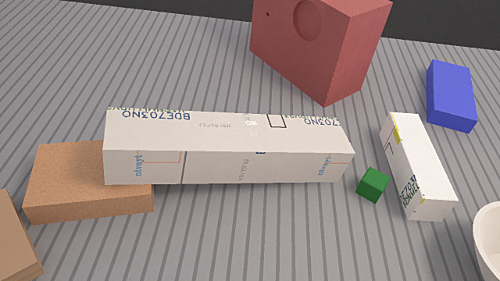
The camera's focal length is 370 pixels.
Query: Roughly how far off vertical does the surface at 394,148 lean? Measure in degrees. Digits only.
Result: 0
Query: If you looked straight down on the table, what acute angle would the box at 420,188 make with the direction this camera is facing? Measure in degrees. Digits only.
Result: 4
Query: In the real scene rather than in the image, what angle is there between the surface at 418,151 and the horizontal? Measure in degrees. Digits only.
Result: 0
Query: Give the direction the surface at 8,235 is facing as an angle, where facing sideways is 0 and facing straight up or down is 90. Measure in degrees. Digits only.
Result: 90
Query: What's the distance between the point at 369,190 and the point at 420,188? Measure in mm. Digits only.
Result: 48
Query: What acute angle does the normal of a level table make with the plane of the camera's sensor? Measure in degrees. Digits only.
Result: 45
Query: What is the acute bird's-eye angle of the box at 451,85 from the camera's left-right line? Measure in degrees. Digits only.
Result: 71
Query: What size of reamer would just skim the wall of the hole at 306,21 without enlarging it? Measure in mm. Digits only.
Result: 50
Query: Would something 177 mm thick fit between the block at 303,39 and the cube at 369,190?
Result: No
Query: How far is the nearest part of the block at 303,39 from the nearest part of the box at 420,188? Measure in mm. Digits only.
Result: 74
